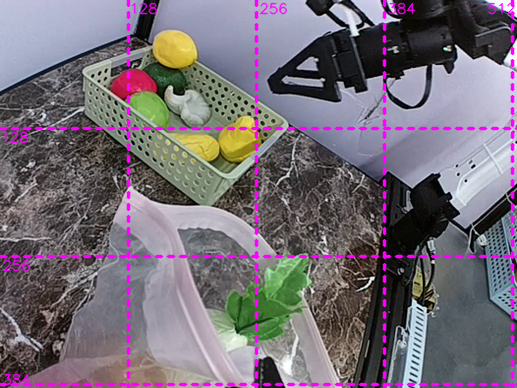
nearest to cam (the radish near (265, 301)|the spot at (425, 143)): the radish near (265, 301)
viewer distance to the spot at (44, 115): 459 mm
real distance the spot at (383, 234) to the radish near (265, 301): 485 mm
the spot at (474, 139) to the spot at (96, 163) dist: 761 mm
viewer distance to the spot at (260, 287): 208 mm
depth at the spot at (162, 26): 780 mm
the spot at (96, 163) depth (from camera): 448 mm
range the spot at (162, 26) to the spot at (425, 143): 715 mm
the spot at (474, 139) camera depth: 655 mm
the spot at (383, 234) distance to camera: 620 mm
